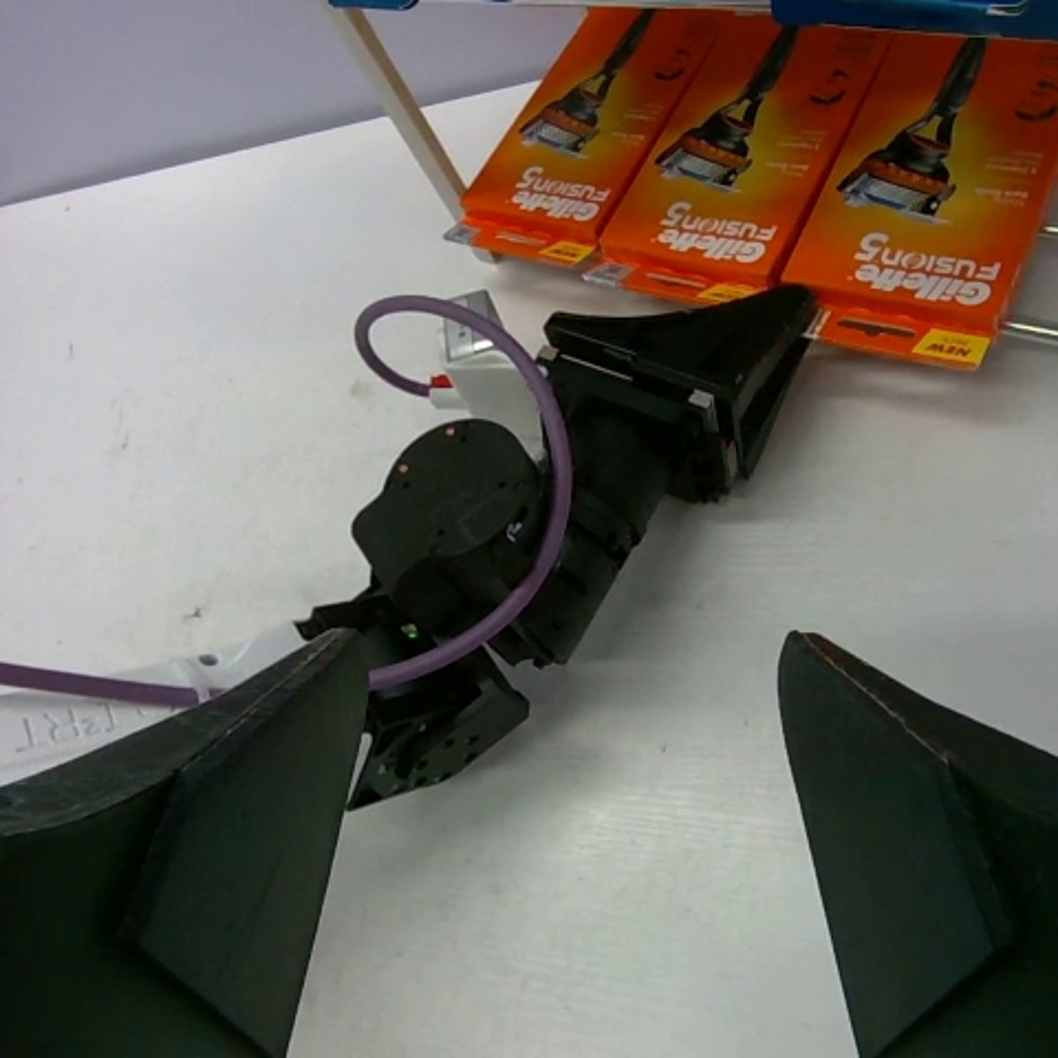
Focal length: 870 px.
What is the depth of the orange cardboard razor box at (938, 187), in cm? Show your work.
Physical size ≈ 10.4 cm
Endpoints: (842, 149), (1038, 228)
Size in pixels = √((1038 − 842)² + (228 − 149)²) = 211 px
Depth = focal length × physical size / size in pixels = 870 × 10.4 / 211 = 42.9 cm
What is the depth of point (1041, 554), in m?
0.374
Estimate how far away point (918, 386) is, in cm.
42.7
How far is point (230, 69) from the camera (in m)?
0.668
